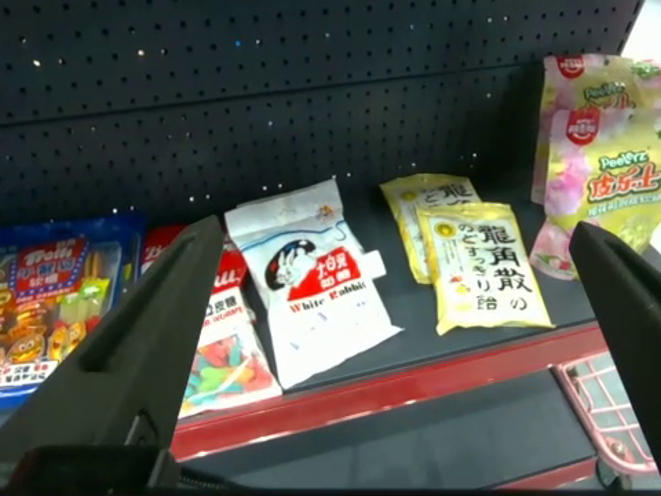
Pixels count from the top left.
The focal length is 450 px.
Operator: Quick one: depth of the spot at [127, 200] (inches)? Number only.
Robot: 23.0
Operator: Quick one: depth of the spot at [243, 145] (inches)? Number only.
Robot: 22.3
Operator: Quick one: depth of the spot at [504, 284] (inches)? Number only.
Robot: 19.8
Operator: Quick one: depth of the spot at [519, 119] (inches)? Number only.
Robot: 24.5
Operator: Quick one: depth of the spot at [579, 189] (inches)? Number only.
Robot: 18.2
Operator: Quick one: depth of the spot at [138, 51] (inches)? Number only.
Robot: 18.6
